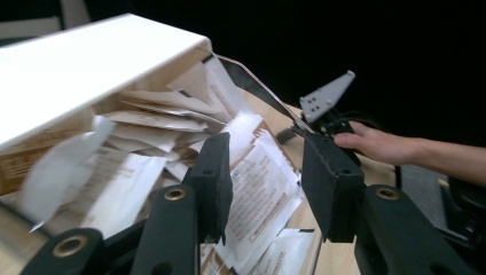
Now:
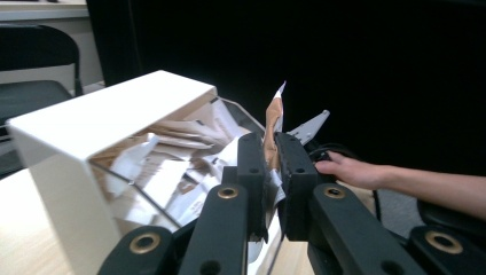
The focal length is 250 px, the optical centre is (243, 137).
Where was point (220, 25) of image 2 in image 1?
out of view
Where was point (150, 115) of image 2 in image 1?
[98, 84]
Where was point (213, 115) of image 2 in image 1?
[207, 80]
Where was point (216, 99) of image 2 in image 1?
[210, 56]
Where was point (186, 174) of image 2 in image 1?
[166, 170]
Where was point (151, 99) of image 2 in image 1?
[107, 57]
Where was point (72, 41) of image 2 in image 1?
out of view
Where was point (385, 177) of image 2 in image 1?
[417, 152]
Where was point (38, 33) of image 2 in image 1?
out of view
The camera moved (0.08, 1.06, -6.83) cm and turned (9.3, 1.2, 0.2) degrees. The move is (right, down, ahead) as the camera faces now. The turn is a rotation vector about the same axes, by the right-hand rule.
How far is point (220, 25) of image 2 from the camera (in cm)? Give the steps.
Same point in image 1: out of view, so can't triangulate
Estimated depth: about 101.4 cm
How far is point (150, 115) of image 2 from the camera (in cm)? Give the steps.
Same point in image 1: (98, 84)
Lens distortion: small
Corrected for the turn = (98, 84) rotated by (-9.3, -1.2, -0.2) degrees = (94, 125)
Parallax in x = 94 - 150 = -56 px
Pixels from centre = 94 - 243 = -149 px
Depth = (focal length * move right - pixels from centre * move ahead) / parallax = (250 * 0.08 - (-149) * (-6.83)) / (-56) = (20 - 1017.67) / (-56) = -997.67 / (-56) = 17.8 cm
